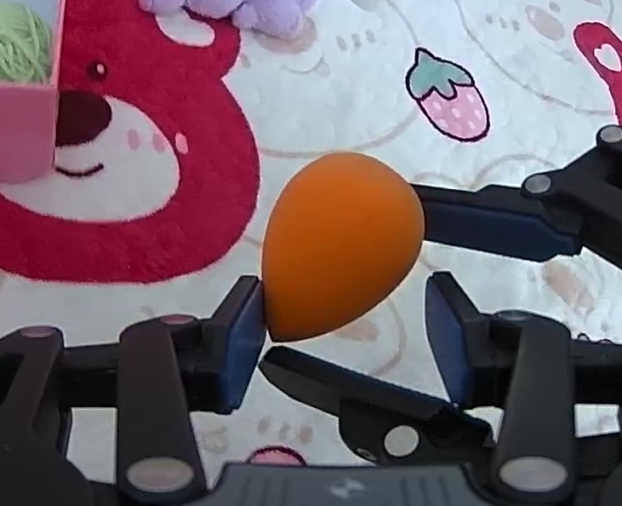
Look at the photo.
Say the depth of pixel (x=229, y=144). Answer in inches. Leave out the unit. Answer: 13.6
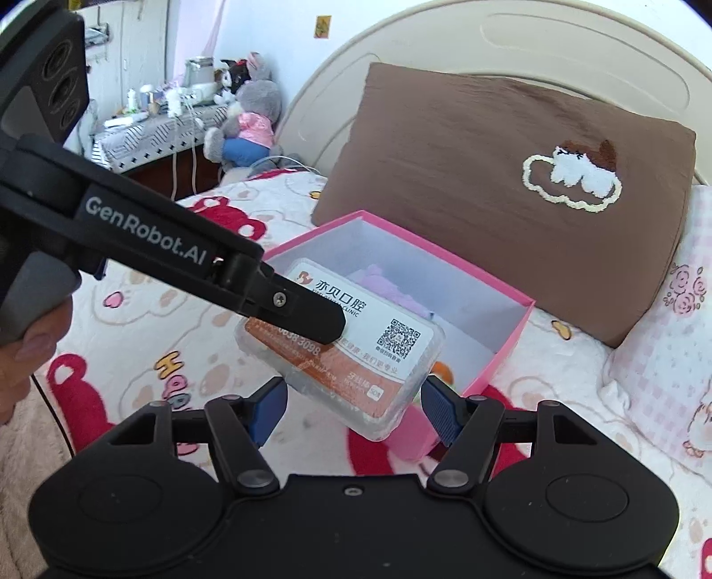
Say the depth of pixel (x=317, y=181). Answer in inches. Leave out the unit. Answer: 27.0
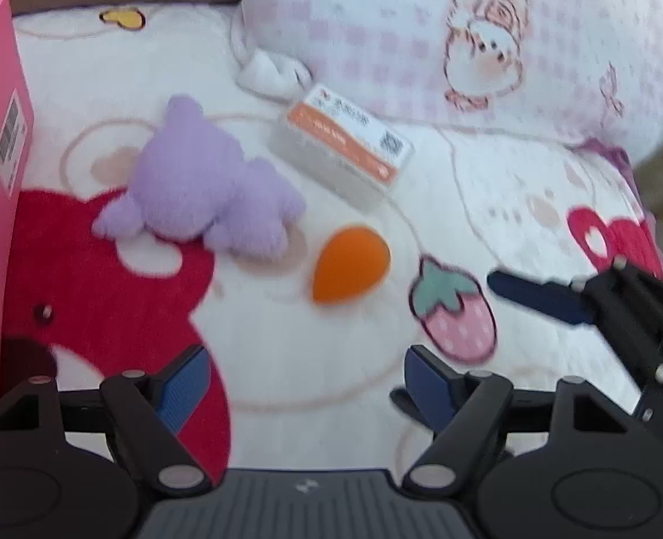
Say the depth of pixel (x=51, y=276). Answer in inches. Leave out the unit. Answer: 7.1
